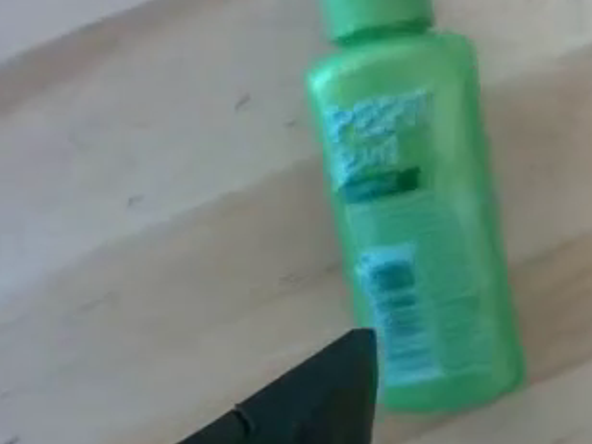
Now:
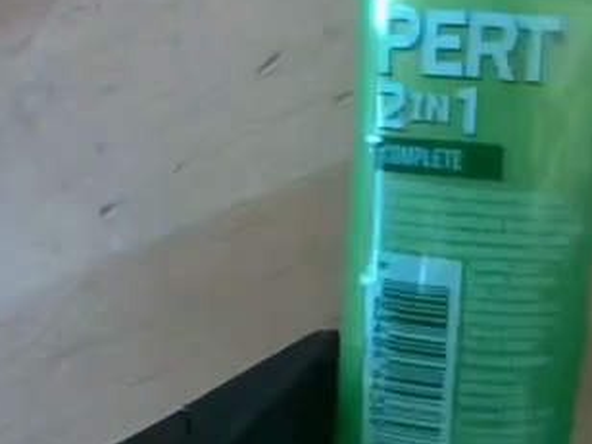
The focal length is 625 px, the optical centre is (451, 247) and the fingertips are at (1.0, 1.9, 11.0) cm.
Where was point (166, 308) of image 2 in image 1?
[180, 266]
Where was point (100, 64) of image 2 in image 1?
[120, 110]
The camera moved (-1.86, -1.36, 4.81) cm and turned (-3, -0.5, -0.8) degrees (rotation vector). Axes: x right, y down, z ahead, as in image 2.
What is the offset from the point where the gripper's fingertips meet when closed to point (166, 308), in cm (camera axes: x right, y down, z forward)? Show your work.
In image 1: (180, 266)
Lens distortion: small
Corrected for the turn = (180, 266) rotated by (3, 0.5, 0.8) degrees = (186, 230)
Parallax in y = 230 − 308 = -78 px
Pixels from centre = 230 − 247 = -17 px
Depth = (focal length × move down − pixels from centre × move ahead) ÷ parallax = (625 × (-1.36) − (-17) × 4.81) ÷ (-78) = (-850 − (-81.77)) ÷ (-78) = -768.23 ÷ (-78) = 9.8 cm
Right of the camera = (x − centre x) × depth ÷ focal length = (166 − 451) × 9.8 ÷ 625 = -4.5 cm
Down from the camera = (y − centre y) × depth ÷ focal length = (308 − 247) × 9.8 ÷ 625 = 1.0 cm
From the fingertips = (right, down, depth) − fingertips = (-4.5, 1.0, 9.8) − (1.0, 1.9, 11.0) = (-5.5, -0.9, -1.2) cm
Would the fingertips close on that exact spot? no
